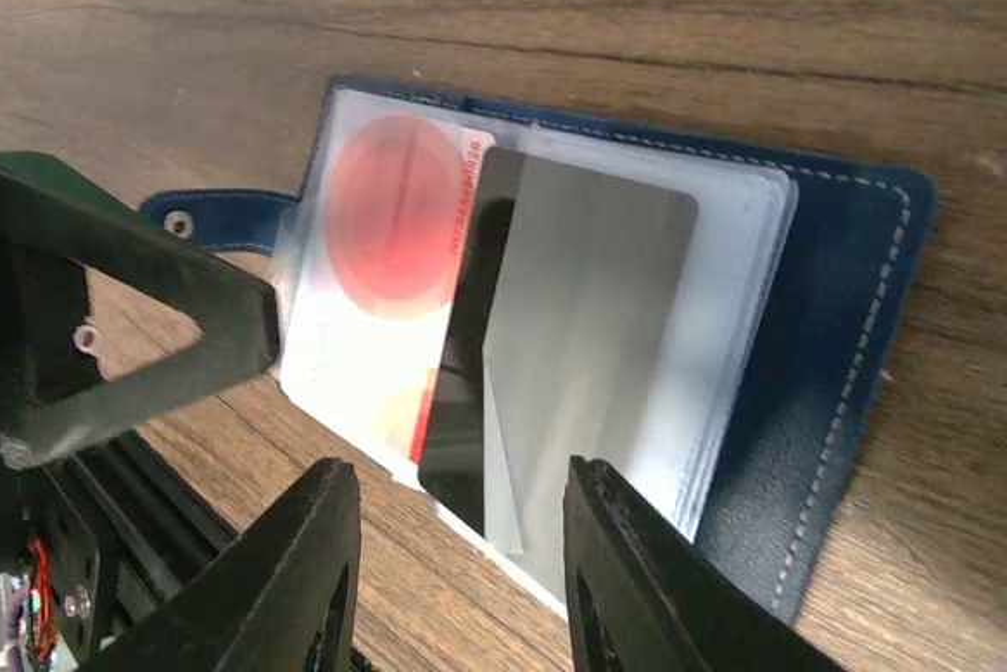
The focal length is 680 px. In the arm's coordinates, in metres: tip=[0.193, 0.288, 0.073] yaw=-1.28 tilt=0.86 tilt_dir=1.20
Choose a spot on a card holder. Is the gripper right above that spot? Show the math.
Card holder: at (859, 230)
Going straight down, the gripper lands at: (624, 445)
Error right in the picture ≈ 0.039 m
Error up in the picture ≈ 0.039 m
Picture right, in the arm's axes = (cos(yaw), sin(yaw)) = (cos(-1.28), sin(-1.28)) = (0.287, -0.958)
Picture up, in the arm's axes = (-sin(yaw), cos(yaw)) = (0.958, 0.287)
Move = error right · picture right + error up · picture up = 0.039 · (0.287, -0.958) + 0.039 · (0.958, 0.287) = (0.049, -0.026) m
New position = tip + move = (0.193, 0.288) + (0.049, -0.026) = (0.242, 0.262) m
Length of the move = √(0.049² + (-0.026)²) = 0.055 m
Lined up (within 0.02 m)? 0.055 ≥ 0.02, so no
